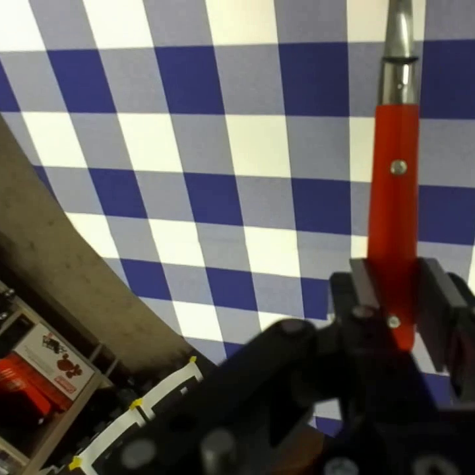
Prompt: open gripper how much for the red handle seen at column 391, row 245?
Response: 15 mm

